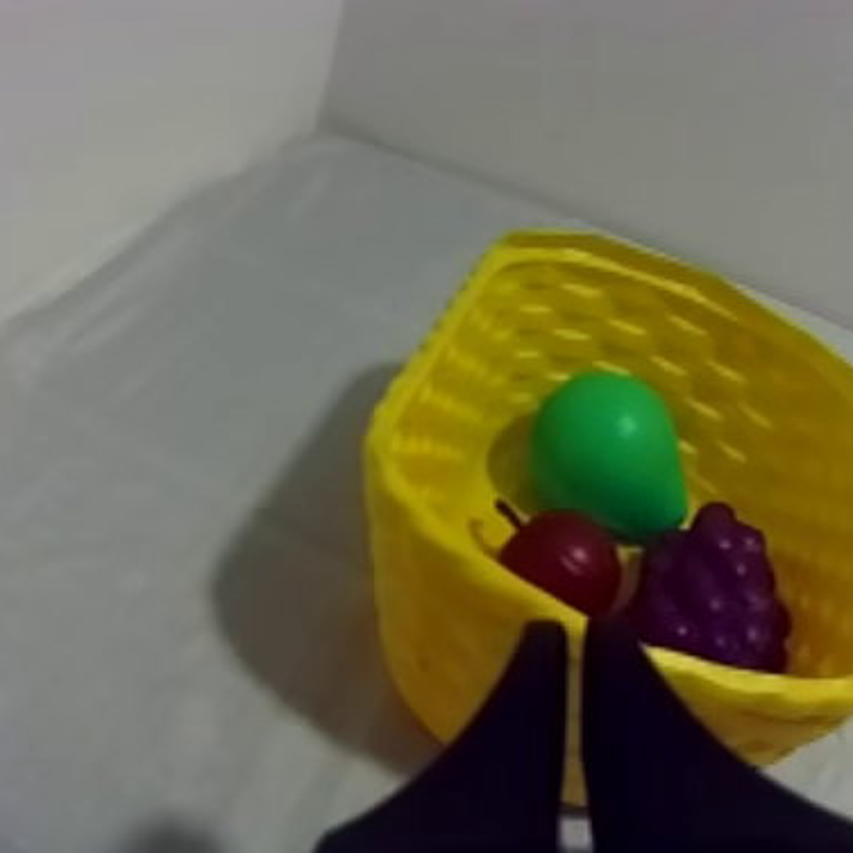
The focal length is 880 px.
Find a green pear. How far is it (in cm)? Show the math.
Position in the image: (609, 450)
Edges: (527, 464), (678, 448)
Size in pixels = sqrt((678 - 527)^2 + (464 - 448)^2) = 152 px
Actual size: about 6.7 cm
Distance from the camera = focal length * actual size / size in pixels = 880 * 6.7 / 152 = 38.8 cm
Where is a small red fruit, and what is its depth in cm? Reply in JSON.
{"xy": [568, 559], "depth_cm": 32.4}
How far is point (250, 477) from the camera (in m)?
0.380
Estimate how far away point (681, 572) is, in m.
0.320
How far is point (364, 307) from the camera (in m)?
0.505
